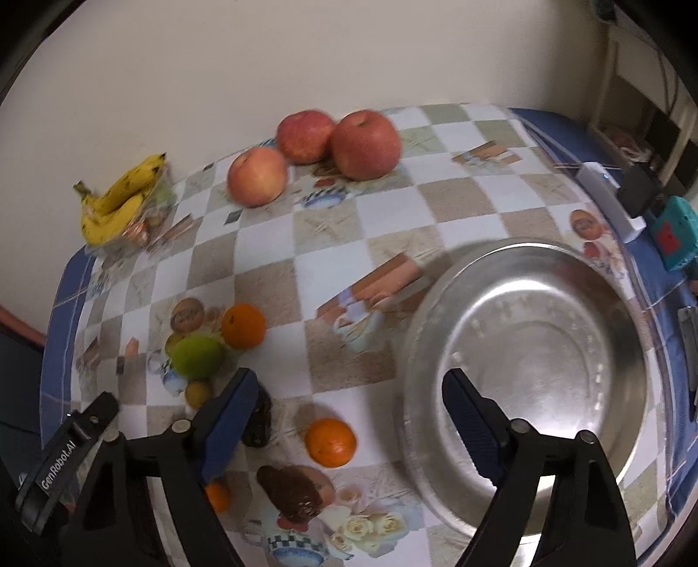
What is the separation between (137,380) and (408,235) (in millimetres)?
332

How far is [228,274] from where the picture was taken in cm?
25.2

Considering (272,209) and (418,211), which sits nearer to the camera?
(418,211)

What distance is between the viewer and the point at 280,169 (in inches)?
10.40

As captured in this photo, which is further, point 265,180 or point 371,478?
point 265,180

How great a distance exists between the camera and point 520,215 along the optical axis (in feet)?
0.70

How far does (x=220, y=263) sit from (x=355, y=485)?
24.4 cm

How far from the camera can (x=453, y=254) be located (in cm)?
21.3

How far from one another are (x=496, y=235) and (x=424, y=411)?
0.16m

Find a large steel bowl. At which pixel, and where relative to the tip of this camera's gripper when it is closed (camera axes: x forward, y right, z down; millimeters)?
(528, 379), offset (38, 139, 25)

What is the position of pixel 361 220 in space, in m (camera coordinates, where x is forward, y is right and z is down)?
(0.247, 0.013, -0.076)

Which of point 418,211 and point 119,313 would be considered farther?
point 119,313

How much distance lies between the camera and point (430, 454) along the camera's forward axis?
14.8 cm

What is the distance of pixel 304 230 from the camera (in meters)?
0.25

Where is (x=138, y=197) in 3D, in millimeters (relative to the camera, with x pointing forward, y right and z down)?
(280, -304, -149)

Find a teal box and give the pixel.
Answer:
[673,237]

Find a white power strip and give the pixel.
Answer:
(611, 201)

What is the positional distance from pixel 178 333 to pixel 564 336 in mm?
369

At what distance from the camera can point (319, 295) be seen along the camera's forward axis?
22.5 centimetres

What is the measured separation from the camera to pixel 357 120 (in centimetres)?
23.2
